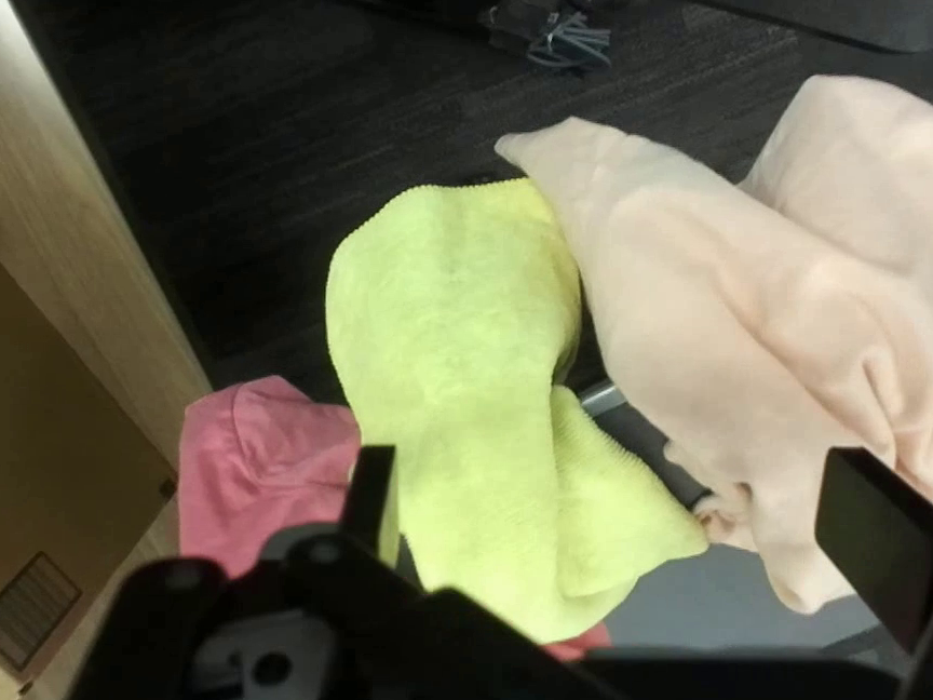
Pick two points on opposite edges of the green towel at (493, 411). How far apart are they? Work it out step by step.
Physical size: about 19.8 cm
Endpoints: (394, 199), (593, 624)
Size in the image = sqrt((593 - 394)^2 + (624 - 199)^2) = 469 px
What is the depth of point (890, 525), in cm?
13.4
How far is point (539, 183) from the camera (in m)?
0.34
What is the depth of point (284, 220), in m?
1.34
